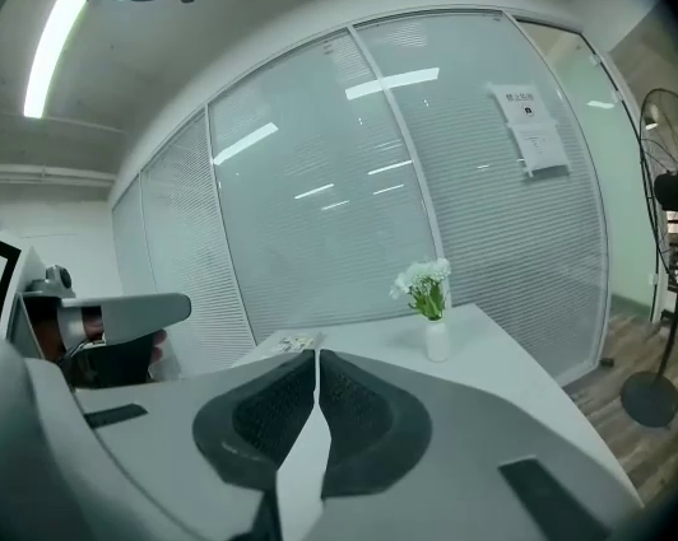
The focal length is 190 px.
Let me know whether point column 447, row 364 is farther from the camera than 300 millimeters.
Yep.
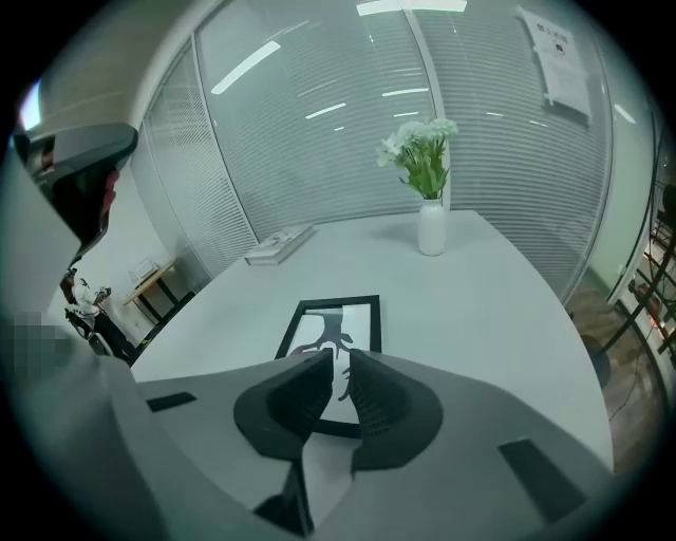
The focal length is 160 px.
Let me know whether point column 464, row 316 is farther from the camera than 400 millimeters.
Nope.
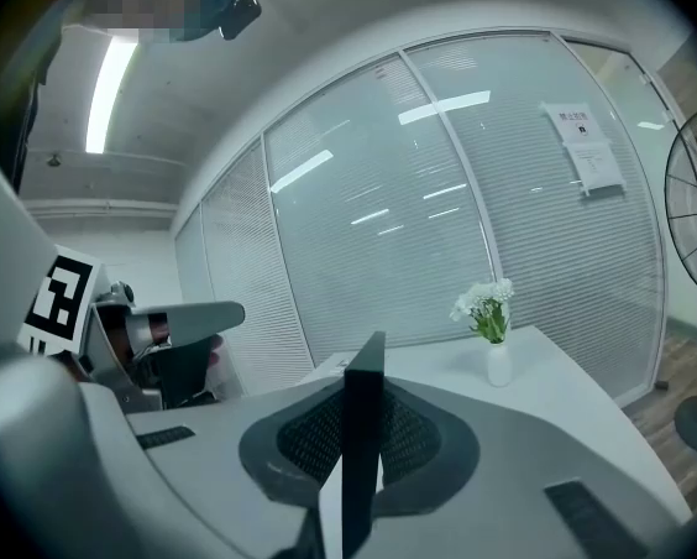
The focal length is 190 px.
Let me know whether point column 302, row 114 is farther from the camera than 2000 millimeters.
Nope.
